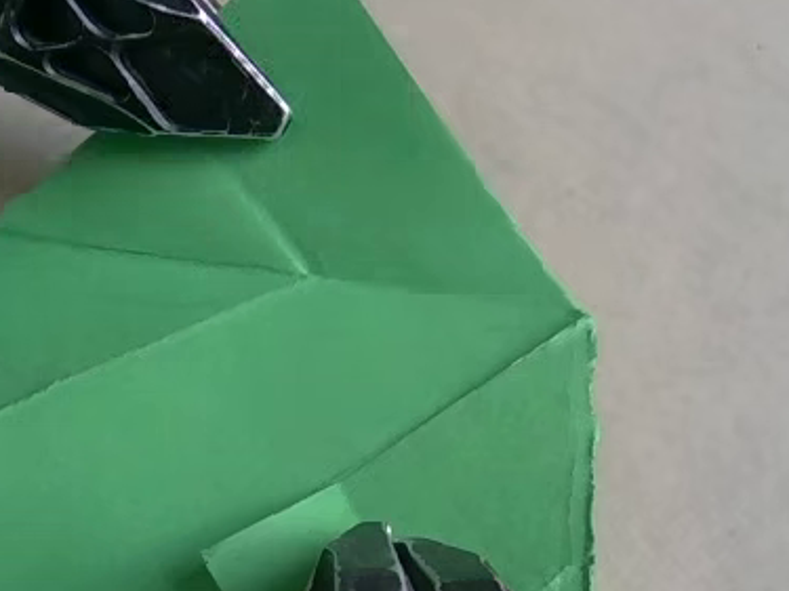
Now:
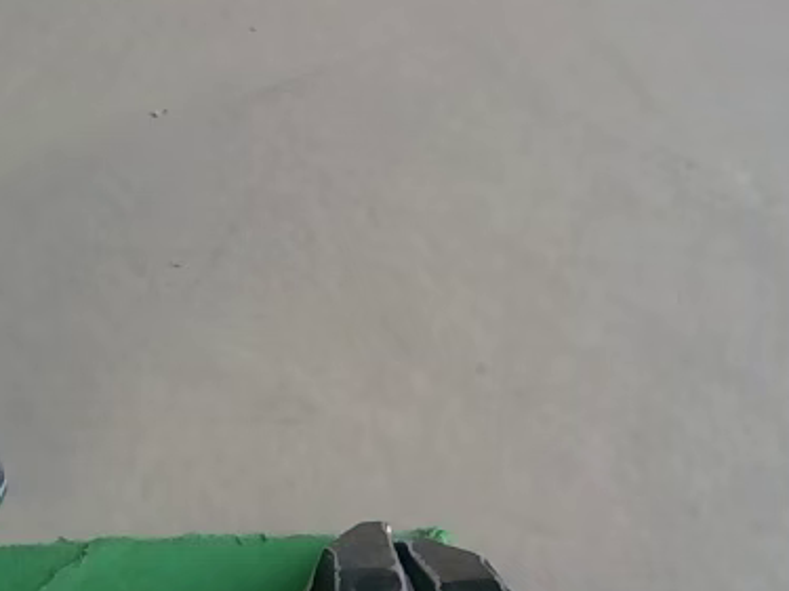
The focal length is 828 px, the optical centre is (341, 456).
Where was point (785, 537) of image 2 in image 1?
out of view
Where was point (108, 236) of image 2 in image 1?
hidden
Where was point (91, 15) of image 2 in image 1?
out of view
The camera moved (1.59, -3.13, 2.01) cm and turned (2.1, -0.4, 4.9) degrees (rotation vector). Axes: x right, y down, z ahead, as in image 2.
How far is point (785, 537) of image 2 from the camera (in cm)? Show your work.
Same point in image 1: out of view, so can't triangulate
Estimated depth ≈ 10.7 cm
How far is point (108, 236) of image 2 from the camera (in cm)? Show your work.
Same point in image 1: hidden, so can't triangulate
Estimated depth ≈ 14.3 cm
